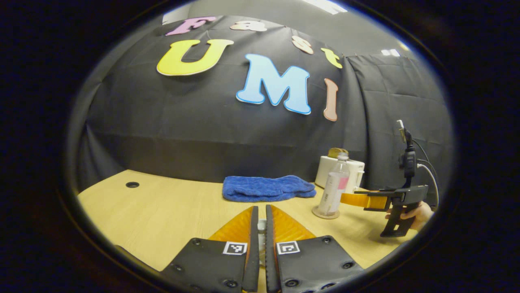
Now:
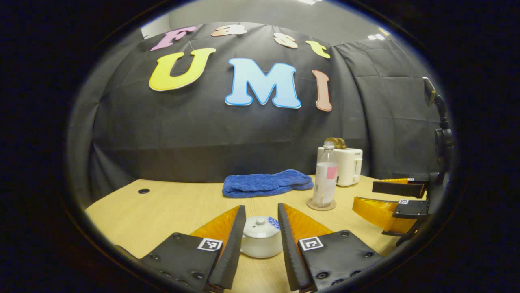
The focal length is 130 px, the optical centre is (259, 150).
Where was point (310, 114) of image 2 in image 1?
[316, 122]
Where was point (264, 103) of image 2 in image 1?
[275, 104]
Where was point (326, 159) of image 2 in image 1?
[338, 169]
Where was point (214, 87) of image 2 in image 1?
[226, 80]
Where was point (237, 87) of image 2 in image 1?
[251, 83]
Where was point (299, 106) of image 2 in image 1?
[308, 112]
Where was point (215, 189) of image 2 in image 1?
[213, 190]
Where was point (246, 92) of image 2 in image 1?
[259, 90]
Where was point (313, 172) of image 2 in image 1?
[312, 180]
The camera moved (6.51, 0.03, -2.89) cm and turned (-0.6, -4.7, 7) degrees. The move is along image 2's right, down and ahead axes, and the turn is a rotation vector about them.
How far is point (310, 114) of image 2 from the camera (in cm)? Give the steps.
Match in image 1: (316, 122)
Lens distortion: too large to triangulate
Depth by eye ≈ 63.7 cm
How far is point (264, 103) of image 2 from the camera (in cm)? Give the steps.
Match in image 1: (275, 104)
Lens distortion: too large to triangulate
Depth by eye ≈ 57.4 cm
